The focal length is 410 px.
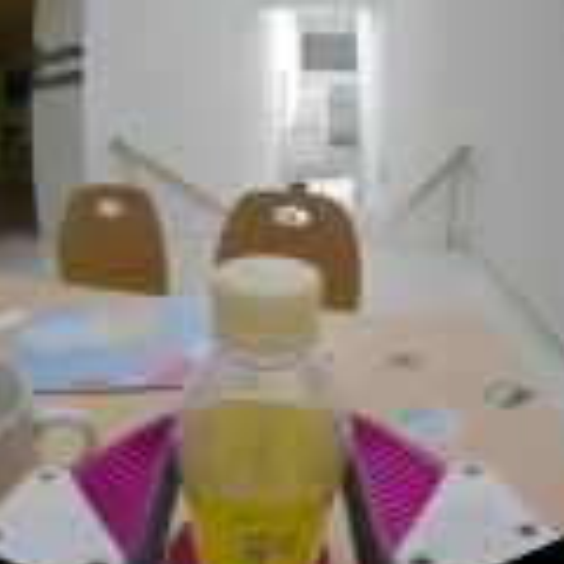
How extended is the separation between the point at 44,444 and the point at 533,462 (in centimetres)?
51.7

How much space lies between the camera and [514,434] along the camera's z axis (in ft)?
1.294

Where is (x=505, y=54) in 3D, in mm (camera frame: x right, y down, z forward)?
(1811, -1761, 2531)

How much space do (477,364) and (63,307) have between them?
686mm

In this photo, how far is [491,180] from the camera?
3.187 meters

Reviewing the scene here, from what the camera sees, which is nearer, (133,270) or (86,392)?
(86,392)

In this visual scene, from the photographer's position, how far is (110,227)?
45.87 inches

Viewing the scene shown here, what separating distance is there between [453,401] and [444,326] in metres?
0.212

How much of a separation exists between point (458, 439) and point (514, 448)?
70 millimetres

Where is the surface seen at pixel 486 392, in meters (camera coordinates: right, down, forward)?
(0.267, 0.147, 0.477)

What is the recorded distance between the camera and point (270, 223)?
3.824 ft

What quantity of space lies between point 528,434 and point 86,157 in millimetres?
3545

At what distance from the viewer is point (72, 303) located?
683 millimetres

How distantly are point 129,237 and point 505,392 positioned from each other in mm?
1063

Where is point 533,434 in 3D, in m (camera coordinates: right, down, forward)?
(0.294, 0.181, 0.387)

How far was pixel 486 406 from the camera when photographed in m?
0.448

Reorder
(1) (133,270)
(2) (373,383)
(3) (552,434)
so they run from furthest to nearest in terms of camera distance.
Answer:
1. (1) (133,270)
2. (2) (373,383)
3. (3) (552,434)

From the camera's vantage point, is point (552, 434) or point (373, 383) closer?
point (552, 434)

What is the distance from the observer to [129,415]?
421 mm

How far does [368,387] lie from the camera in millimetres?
496

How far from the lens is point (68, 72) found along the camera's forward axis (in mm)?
2824

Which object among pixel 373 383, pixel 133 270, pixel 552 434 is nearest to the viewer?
pixel 552 434
